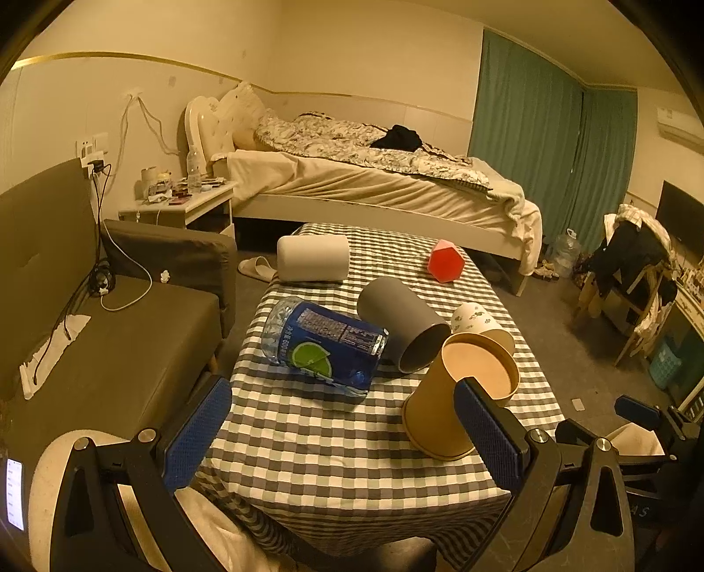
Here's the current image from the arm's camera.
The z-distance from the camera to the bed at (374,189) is 126.4 centimeters.
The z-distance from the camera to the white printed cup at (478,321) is 27.6 centimeters.
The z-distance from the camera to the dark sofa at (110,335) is 49.1 centimeters.
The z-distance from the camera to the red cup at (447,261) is 44.0 centimeters.
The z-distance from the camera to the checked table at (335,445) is 20.7 centimeters.
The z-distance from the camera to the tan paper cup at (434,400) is 19.0 centimeters.
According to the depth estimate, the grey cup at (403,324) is 26.1 centimeters from the camera.
